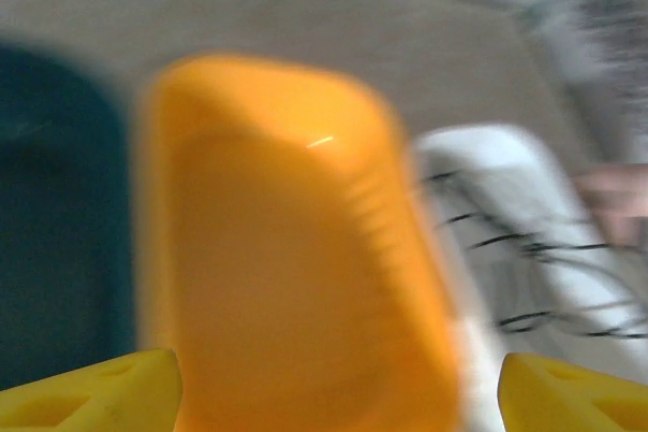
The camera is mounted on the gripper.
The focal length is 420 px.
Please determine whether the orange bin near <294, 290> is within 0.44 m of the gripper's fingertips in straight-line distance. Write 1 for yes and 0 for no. 1
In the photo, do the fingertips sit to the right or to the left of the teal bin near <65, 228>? right
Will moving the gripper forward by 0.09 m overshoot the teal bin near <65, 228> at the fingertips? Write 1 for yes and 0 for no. 0
